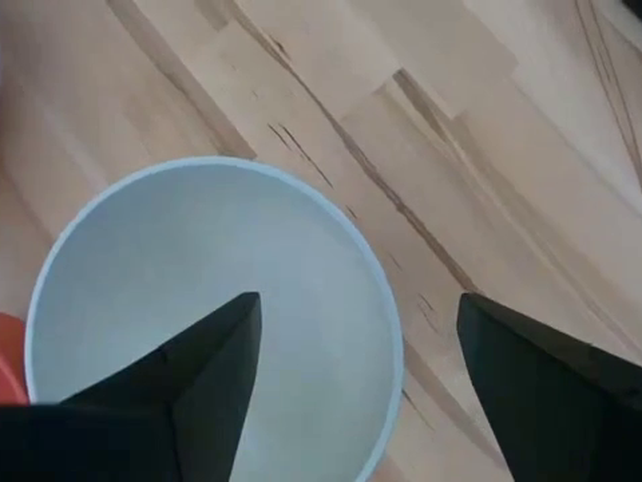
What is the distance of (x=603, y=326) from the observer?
207 millimetres

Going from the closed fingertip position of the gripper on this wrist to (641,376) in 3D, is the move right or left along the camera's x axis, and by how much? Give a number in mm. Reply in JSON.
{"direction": "right", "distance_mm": 38}

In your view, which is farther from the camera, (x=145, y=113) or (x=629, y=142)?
(x=145, y=113)

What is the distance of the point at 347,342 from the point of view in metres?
0.22

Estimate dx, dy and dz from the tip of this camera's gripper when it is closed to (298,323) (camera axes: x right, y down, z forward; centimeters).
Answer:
(-2.2, 2.5, 12.1)

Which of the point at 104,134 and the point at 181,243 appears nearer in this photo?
the point at 181,243

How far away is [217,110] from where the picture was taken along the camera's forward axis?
0.790 ft

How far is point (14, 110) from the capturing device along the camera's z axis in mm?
262

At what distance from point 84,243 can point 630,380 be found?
0.606ft

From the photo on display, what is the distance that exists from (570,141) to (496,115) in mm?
37

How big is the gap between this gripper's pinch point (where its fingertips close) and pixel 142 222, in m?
0.12

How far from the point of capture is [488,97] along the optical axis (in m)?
0.22

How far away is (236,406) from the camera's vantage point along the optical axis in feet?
0.28

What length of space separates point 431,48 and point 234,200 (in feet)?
0.42

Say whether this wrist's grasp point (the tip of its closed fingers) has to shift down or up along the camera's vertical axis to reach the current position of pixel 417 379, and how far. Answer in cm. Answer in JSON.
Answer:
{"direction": "down", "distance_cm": 5.1}

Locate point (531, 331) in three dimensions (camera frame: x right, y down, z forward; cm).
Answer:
(4.1, 1.7, 8.3)

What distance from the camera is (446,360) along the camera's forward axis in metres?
0.22

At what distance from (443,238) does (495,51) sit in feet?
0.32

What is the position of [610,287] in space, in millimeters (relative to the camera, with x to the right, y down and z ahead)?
(139, 22, 207)

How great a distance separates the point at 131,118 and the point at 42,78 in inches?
2.58

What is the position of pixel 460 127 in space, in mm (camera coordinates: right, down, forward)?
(71, -57, 220)

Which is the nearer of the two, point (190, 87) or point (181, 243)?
point (181, 243)

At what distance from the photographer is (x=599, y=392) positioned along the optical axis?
61 mm

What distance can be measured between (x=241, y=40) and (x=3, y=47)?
15.3 centimetres

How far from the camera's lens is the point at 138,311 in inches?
8.35
